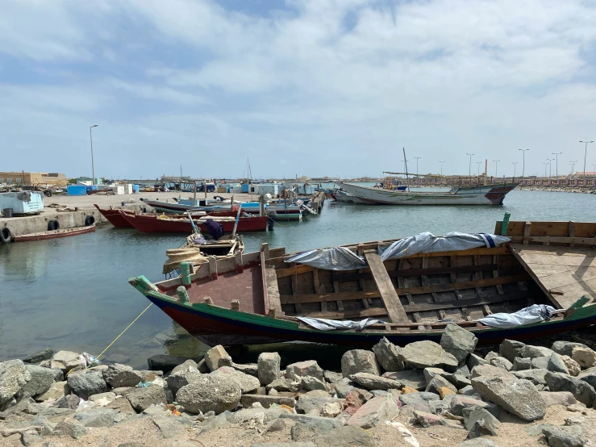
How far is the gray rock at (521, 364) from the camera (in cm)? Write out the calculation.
Edges: (512, 363), (531, 363)
Physical span ~ 29.7 cm
Apparent span = 531 - 512 = 19 px
Focal length ~ 420 px
Depth = focal length * physical span / apparent span = 420 * 29.7 / 19 = 656.5 cm
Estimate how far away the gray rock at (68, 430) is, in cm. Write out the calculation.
Edges: (55, 426), (86, 433)
Physical span ~ 34.7 cm
Apparent span = sqrt((86 - 55)**2 + (433 - 426)**2) = 32 px
Depth = focal length * physical span / apparent span = 420 * 34.7 / 32 = 455.4 cm
